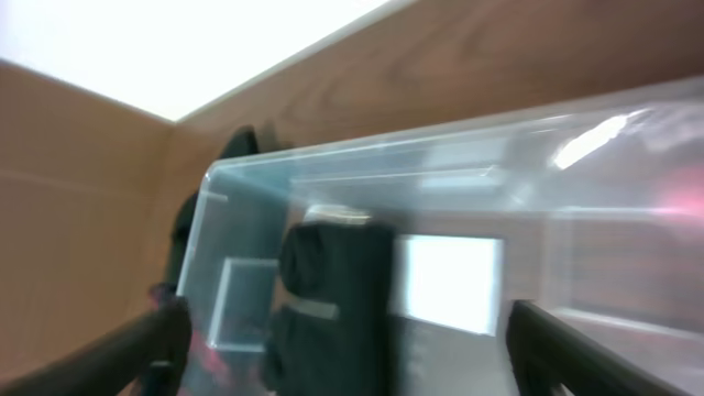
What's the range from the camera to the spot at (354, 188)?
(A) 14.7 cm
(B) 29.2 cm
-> B
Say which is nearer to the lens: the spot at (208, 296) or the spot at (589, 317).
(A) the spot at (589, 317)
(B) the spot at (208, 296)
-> A
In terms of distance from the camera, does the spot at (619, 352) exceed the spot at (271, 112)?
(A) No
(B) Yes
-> A
